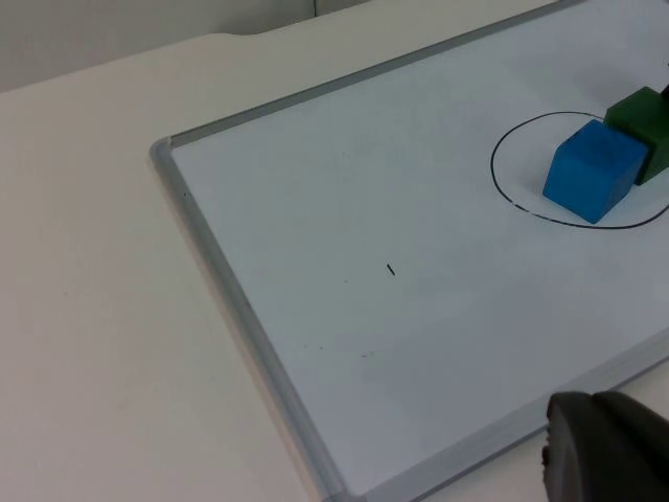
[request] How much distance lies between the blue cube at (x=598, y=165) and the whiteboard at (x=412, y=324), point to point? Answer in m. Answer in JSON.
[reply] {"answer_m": 0.181}
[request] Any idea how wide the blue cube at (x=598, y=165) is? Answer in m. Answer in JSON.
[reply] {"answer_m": 0.066}
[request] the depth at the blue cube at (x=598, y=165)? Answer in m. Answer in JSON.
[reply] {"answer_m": 0.475}
